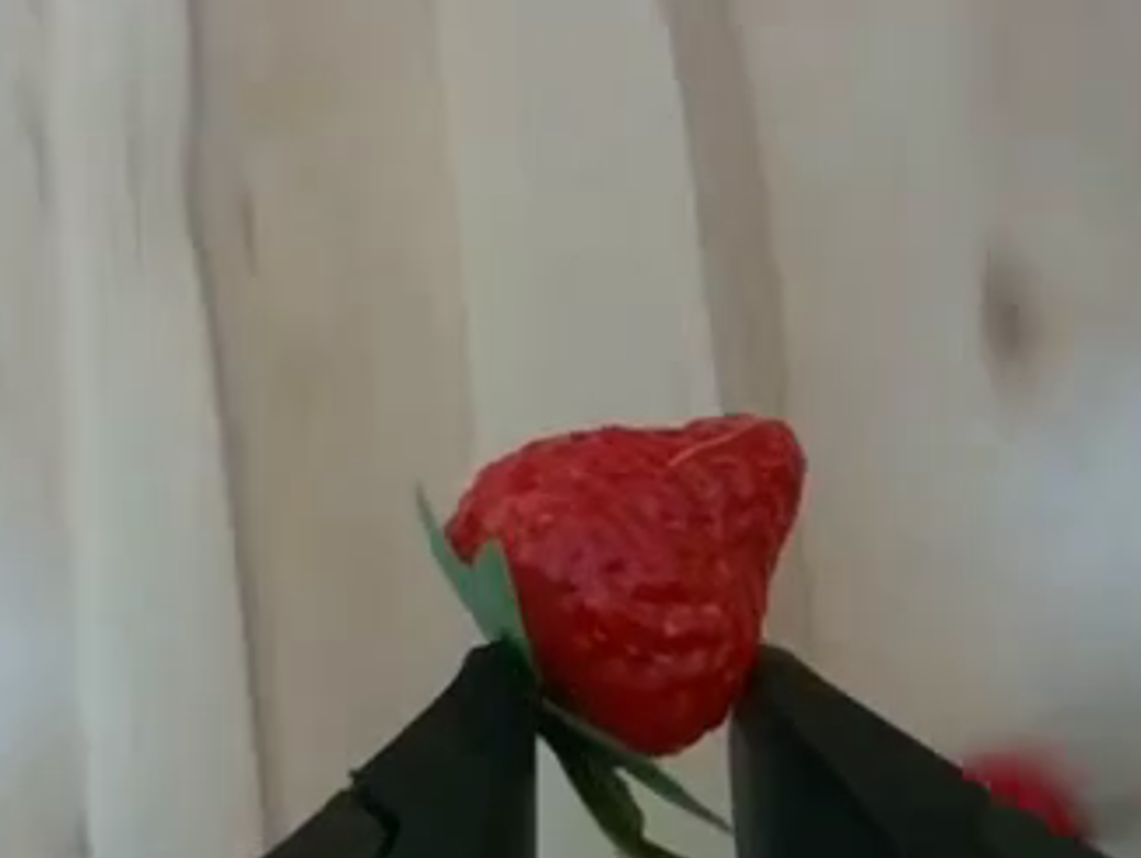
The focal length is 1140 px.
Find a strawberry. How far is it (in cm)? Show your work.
Position in the image: (635, 520)
Endpoints: (581, 431), (748, 673)
Span in pixels = √((748 − 581)² + (673 − 431)²) = 294 px
True span ≈ 2.7 cm
Distance = focal length × true span ÷ span in pixels = 1140 × 2.7 ÷ 294 = 10.5 cm
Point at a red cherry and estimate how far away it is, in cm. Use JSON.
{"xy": [1023, 772], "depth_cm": 17.5}
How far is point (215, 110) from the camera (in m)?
0.23
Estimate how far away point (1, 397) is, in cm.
23.9
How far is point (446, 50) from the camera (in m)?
0.22
